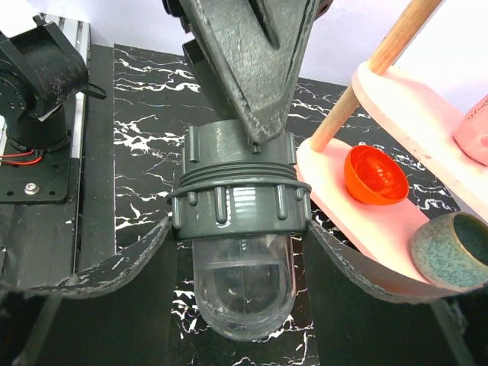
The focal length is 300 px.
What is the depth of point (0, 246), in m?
0.303
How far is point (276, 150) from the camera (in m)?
0.127
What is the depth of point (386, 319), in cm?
6.4
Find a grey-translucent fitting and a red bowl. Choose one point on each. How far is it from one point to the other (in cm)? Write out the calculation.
Grey-translucent fitting: at (239, 188), depth ≈ 11.6 cm
Red bowl: at (375, 178), depth ≈ 49.7 cm
Offset in the image plane ≈ 21.8 cm
Depth offset = 49.7 − 11.6 = 38.1 cm
Distance = √(offset in the image plane² + depth offset²) = √(21.8² + 38.1²) = 43.9 cm
